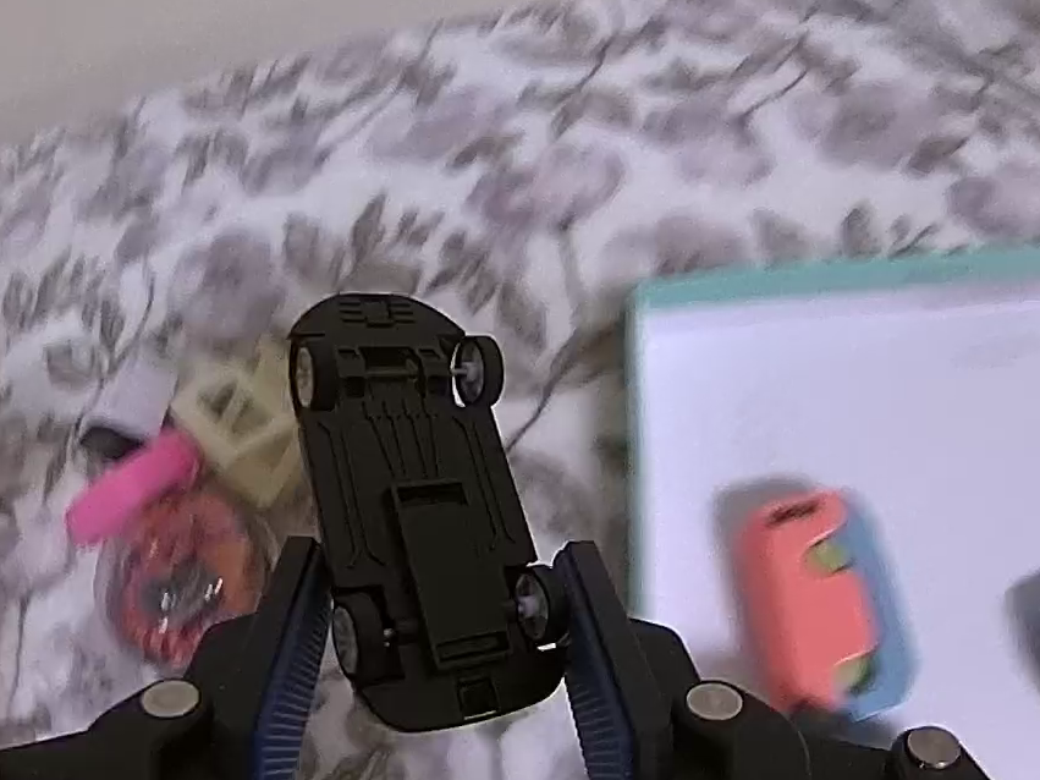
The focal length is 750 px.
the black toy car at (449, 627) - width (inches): 1.2
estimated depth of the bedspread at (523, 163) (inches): 13.0
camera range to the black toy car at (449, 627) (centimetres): 10.2
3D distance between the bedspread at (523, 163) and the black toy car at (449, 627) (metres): 0.265
